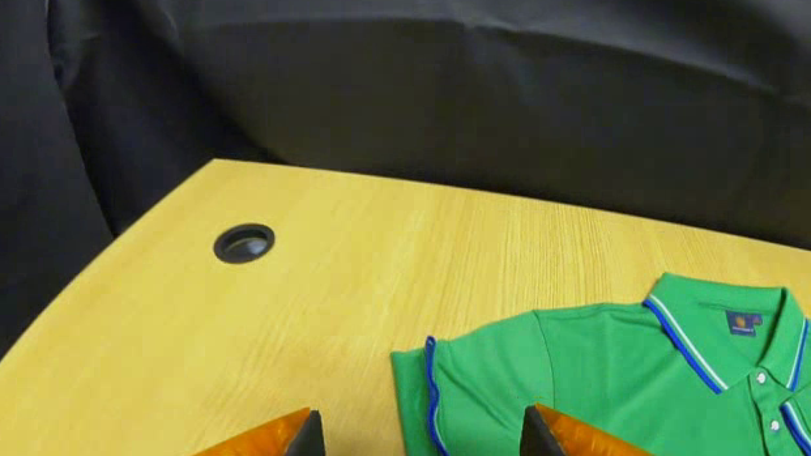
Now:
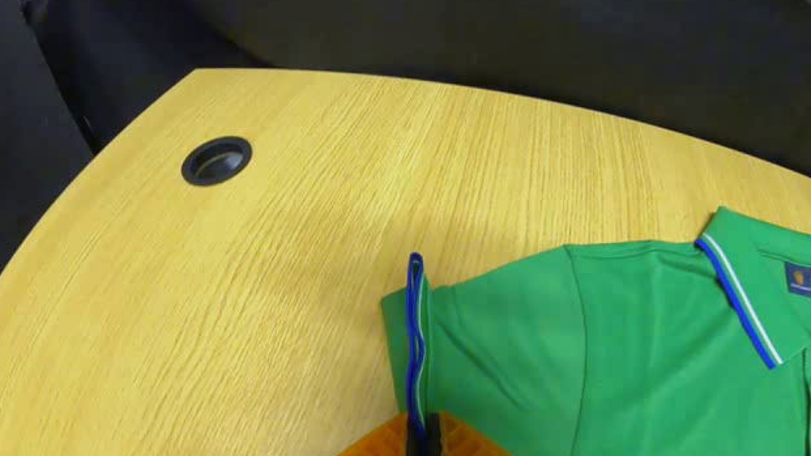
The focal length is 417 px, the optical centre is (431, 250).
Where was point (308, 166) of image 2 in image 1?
[324, 250]
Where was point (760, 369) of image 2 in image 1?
[708, 394]
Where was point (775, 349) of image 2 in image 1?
[719, 378]
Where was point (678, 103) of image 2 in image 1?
[627, 189]
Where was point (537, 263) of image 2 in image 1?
[511, 323]
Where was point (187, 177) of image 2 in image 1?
[218, 255]
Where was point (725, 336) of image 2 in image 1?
[672, 370]
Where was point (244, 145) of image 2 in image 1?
[267, 232]
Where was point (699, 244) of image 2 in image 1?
[646, 304]
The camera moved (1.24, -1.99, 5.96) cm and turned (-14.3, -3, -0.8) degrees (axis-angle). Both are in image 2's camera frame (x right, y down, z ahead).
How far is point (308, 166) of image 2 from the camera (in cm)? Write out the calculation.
Match in image 1: (324, 250)
Lens distortion: too large to triangulate
Depth ≈ 26.0 cm
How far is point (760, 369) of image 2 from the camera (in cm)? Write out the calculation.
Match in image 1: (708, 394)
Lens distortion: too large to triangulate
Depth ≈ 17.0 cm
